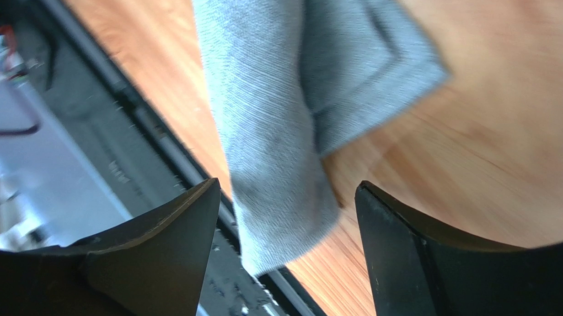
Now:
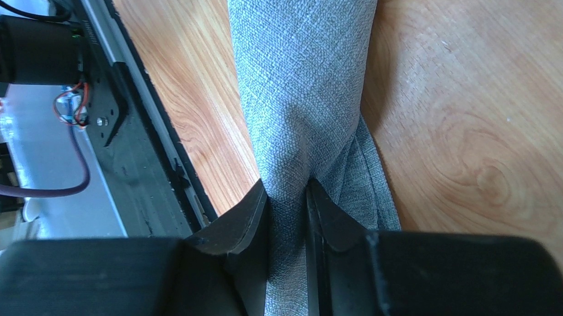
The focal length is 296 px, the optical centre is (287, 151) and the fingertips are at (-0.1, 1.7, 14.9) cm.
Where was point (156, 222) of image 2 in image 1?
[116, 147]
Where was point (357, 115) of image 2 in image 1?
out of view
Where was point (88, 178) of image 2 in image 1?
[38, 124]
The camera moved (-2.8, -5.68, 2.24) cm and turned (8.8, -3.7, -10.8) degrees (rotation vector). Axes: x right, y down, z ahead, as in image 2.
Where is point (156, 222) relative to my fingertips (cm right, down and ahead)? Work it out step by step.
In image 1: (116, 147)
Lens distortion: small
With the camera's turn undone = (116, 147) rotated by (-8.8, 3.7, 10.8) degrees = (140, 162)
Parallax in y = 162 - 222 = -60 px
Pixels from centre = 162 - 151 = 11 px
Depth = (focal length * move down - pixels from centre * move ahead) / parallax = (296 * (-5.68) - 11 * 2.24) / (-60) = (-1681.28 - 24.64) / (-60) = -1705.92 / (-60) = 28.4 cm
Right of the camera = (x - centre x) * depth / focal length = (156 - 287) * 28.4 / 296 = -12.6 cm
Down from the camera = (y - centre y) * depth / focal length = (222 - 151) * 28.4 / 296 = 6.8 cm
Offset = (right, down, depth) - fingertips = (-12.6, 6.8, 28.4) - (-0.1, 1.7, 14.9) = (-12.5, 5.1, 13.5) cm
Is that point where the fingertips would close? no
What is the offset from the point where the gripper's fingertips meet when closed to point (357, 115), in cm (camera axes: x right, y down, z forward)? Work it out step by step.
In image 1: out of view, so can't triangulate
Estimated depth: about 13.2 cm
Right of the camera = (x - centre x) * depth / focal length = (357 - 287) * 13.2 / 296 = 3.1 cm
Down from the camera = (y - centre y) * depth / focal length = (115 - 151) * 13.2 / 296 = -1.6 cm
Offset = (right, down, depth) - fingertips = (3.1, -1.6, 13.2) - (-0.1, 1.7, 14.9) = (3.2, -3.3, -1.7) cm
Is that point where the fingertips would close? no
